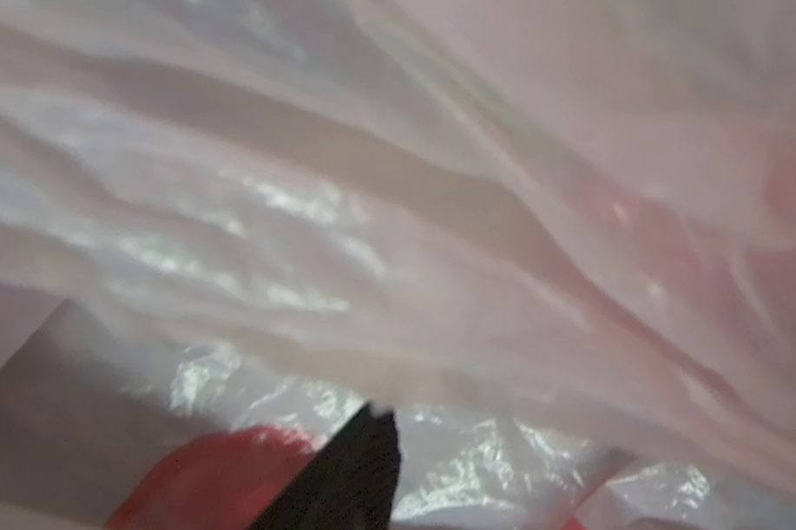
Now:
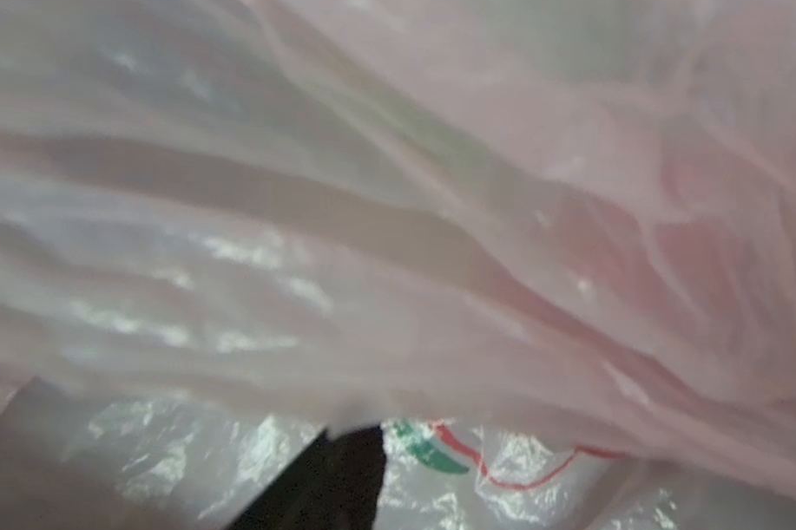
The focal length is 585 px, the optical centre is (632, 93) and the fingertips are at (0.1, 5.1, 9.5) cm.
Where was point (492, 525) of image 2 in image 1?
[527, 454]
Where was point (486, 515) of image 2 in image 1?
[522, 445]
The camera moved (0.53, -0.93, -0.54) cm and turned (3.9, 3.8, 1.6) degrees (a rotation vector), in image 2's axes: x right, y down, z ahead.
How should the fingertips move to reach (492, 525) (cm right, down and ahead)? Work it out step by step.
In image 1: (527, 454)
Lens distortion: small, but non-square pixels can throw off triangulation
Depth by eye: about 14.2 cm
Right of the camera: about -3.4 cm
Down from the camera: about 9.8 cm
From the fingertips = (right, down, depth) - fingertips = (-3.4, 9.8, 14.2) - (0.1, 5.1, 9.5) = (-3.5, 4.7, 4.7) cm
Between the fingers? no
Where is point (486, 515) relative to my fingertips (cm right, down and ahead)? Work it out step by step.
In image 1: (522, 445)
Lens distortion: small, but non-square pixels can throw off triangulation
Depth by eye: about 14.2 cm
Right of the camera: about -3.5 cm
Down from the camera: about 9.6 cm
From the fingertips = (right, down, depth) - fingertips = (-3.5, 9.6, 14.2) - (0.1, 5.1, 9.5) = (-3.6, 4.5, 4.7) cm
Between the fingers? no
